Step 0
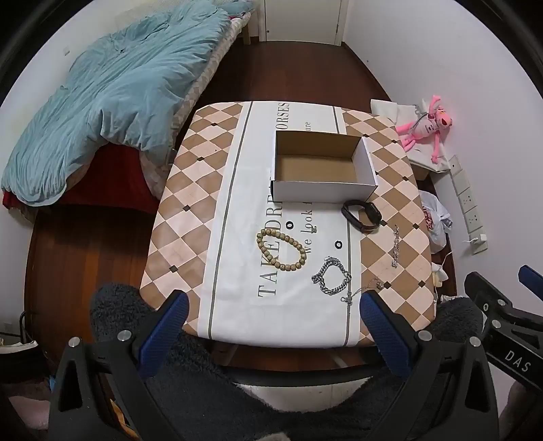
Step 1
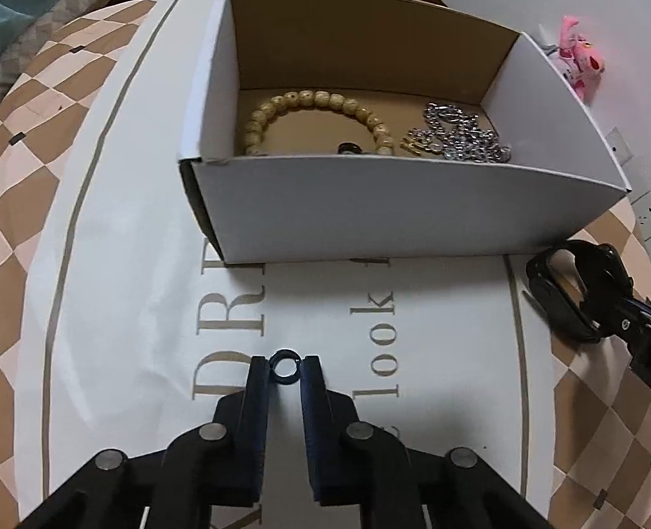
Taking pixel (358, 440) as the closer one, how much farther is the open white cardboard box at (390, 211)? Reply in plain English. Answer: 0.037 metres.
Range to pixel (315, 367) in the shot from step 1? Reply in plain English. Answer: Roughly 0.115 metres from the viewpoint.
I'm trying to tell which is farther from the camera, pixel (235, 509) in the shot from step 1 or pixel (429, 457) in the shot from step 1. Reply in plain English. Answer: That's pixel (235, 509) in the shot from step 1.
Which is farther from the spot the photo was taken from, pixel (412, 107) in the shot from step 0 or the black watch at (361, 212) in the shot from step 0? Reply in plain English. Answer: Probably pixel (412, 107) in the shot from step 0.
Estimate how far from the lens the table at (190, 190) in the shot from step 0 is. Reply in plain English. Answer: That's 0.397 metres.
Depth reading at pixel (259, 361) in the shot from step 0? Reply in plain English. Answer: That's 0.652 metres.
